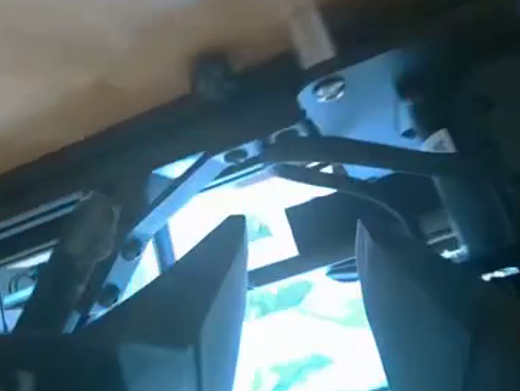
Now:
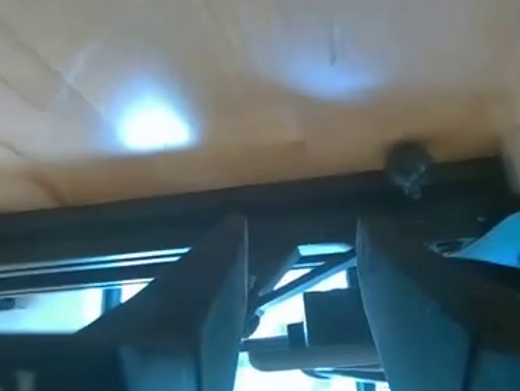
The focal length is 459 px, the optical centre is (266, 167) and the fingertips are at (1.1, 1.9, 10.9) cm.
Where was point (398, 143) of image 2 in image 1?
[197, 58]
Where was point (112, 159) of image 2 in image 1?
out of view
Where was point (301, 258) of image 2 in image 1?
[170, 179]
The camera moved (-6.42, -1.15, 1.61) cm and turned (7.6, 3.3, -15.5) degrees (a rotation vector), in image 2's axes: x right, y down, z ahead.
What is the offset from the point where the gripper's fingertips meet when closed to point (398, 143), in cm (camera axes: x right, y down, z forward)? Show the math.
Same point in image 1: (197, 58)
Lens distortion: small
Corrected for the turn = (197, 58) rotated by (-7.6, -3.3, 15.5) degrees = (195, 102)
Shift in x = 195 - 398 = -203 px
Pixels from centre = 195 - 266 = -71 px
Depth = (focal length * move right - pixels from centre * move ahead) / shift = (459 * (-6.42) - (-71) * 1.61) / (-203) = (-2946.78 - (-114.31)) / (-203) = -2832.47 / (-203) = 14.0 cm
Right of the camera = (x - centre x) * depth / focal length = (398 - 266) * 14.0 / 459 = 4.0 cm
Down from the camera = (y - centre y) * depth / focal length = (143 - 167) * 14.0 / 459 = -0.7 cm
From the fingertips = (right, down, depth) - fingertips = (4.0, -0.7, 14.0) - (1.1, 1.9, 10.9) = (2.9, -2.6, 3.1) cm
Would closing now pinch that exact spot? no
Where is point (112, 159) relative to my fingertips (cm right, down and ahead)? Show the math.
Same point in image 1: out of view, so can't triangulate
Estimated depth: about 12.9 cm
Right of the camera = (x - centre x) * depth / focal length = (112 - 266) * 12.9 / 459 = -4.3 cm
Down from the camera = (y - centre y) * depth / focal length = (159 - 167) * 12.9 / 459 = -0.2 cm
From the fingertips = (right, down, depth) - fingertips = (-4.3, -0.2, 12.9) - (1.1, 1.9, 10.9) = (-5.4, -2.1, 2.0) cm
Would closing now pinch that exact spot? no
